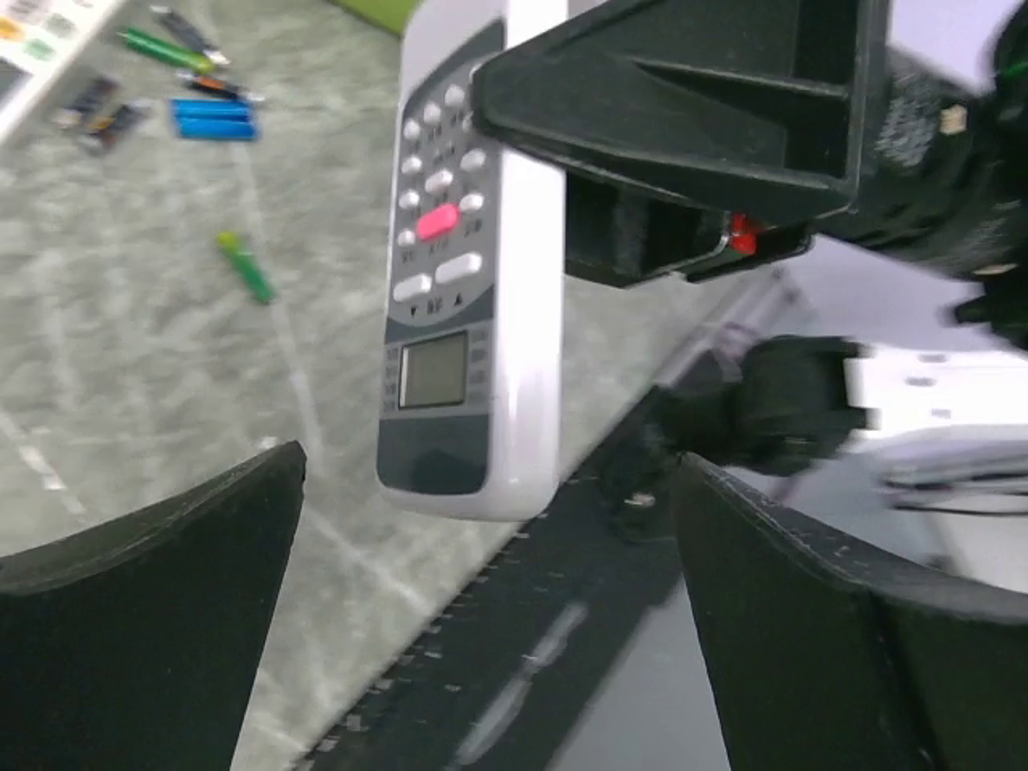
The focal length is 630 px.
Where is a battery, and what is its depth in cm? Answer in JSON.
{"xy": [87, 105], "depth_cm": 31.4}
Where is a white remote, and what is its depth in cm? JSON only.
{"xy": [469, 424], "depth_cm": 12.4}
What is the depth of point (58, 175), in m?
0.304
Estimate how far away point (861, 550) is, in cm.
9.0
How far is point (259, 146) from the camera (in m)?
0.370
